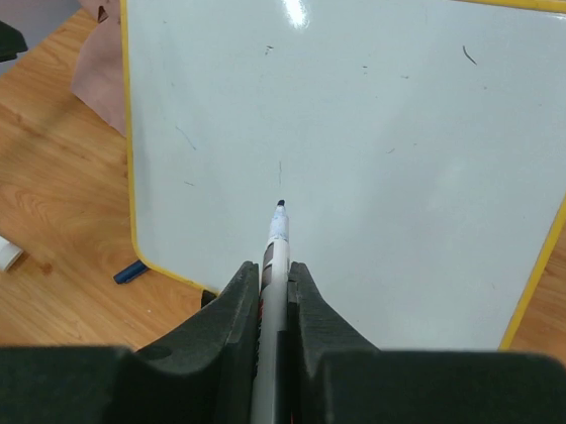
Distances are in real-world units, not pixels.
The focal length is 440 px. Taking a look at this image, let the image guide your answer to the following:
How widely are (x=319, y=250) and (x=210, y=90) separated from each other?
150 mm

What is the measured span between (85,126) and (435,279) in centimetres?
51.1

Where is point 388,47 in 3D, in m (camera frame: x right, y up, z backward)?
(0.065, 0.101, -0.266)

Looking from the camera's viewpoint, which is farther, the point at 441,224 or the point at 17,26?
the point at 17,26

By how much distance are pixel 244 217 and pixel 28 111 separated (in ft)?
1.52

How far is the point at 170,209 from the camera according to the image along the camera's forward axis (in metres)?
0.40

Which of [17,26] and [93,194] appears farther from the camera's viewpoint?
[17,26]

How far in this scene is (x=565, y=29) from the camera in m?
0.22

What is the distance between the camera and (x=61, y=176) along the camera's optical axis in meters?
0.56

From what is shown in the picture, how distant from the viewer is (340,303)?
34.7 cm

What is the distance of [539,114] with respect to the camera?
0.24 m

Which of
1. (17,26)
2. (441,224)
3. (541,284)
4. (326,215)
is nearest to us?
(441,224)

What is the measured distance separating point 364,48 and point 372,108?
0.04 m

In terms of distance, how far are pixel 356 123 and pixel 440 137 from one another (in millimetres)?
55

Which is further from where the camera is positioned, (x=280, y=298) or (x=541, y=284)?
(x=541, y=284)

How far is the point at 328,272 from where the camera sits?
341mm

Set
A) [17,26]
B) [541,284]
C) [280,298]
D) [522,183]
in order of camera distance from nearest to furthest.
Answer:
[280,298]
[522,183]
[541,284]
[17,26]

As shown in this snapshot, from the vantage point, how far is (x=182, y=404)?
0.04m

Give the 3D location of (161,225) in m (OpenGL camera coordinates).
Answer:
(-0.114, -0.013, -0.411)

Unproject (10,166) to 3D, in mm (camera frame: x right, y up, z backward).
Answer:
(-365, 62, -588)

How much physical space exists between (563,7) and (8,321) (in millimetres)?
549

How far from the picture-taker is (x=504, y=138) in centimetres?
25.3

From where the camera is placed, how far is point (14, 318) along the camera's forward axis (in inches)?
18.35
